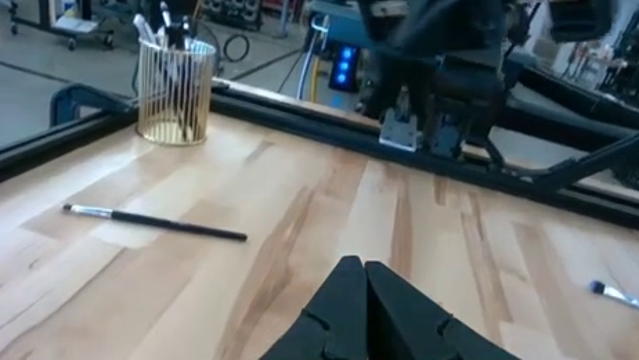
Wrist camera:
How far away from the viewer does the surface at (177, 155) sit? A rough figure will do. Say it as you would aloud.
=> four hundred seventy-four millimetres
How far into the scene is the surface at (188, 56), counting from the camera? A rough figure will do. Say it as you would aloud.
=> four hundred seventy-three millimetres
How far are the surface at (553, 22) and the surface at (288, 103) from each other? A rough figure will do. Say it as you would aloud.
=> four hundred twenty-two millimetres
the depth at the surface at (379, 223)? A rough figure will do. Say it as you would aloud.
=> four hundred thirty-four millimetres
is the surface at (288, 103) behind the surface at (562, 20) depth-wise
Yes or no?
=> yes
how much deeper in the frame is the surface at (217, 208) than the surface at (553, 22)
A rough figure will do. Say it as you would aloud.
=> one hundred three millimetres
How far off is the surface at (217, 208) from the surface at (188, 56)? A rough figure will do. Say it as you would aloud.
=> one hundred seventy-eight millimetres
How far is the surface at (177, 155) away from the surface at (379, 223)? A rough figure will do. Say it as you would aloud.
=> two hundred twenty-two millimetres
